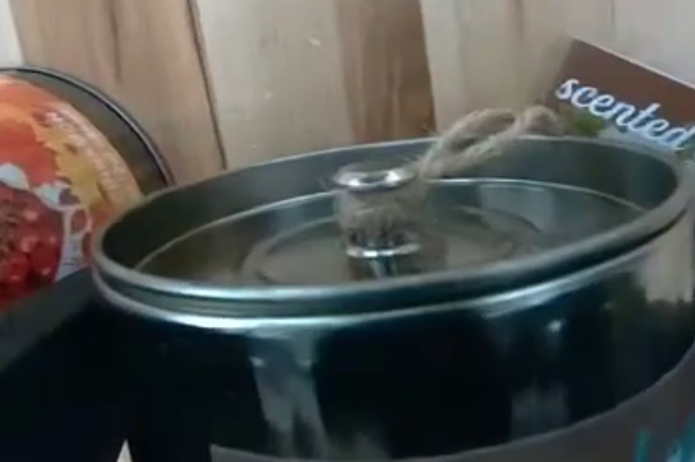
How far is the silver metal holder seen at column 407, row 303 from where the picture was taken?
about 6.0 cm

